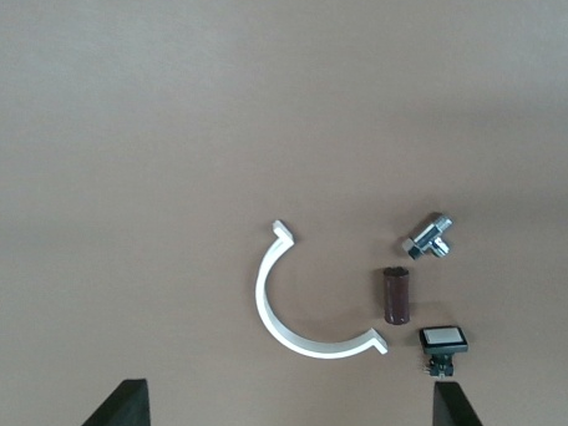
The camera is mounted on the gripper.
Between the spot at <470, 136> and the spot at <371, 361>, the one lying at greater depth is the spot at <371, 361>.
Comparing how far the spot at <104, 21> and the spot at <176, 396> are from the camera, the nearer is the spot at <104, 21>.
The range from the camera to the spot at <356, 231> is 54.0 centimetres.
The camera sees the spot at <314, 50> at a depth of 49.1 centimetres.
The spot at <314, 50> lies at a distance from the spot at <104, 21> of about 21.1 centimetres.
distance from the spot at <356, 231> to the spot at <183, 255> is roughly 19.9 centimetres
Measured from the camera, the spot at <183, 255> is 56.0 centimetres away.
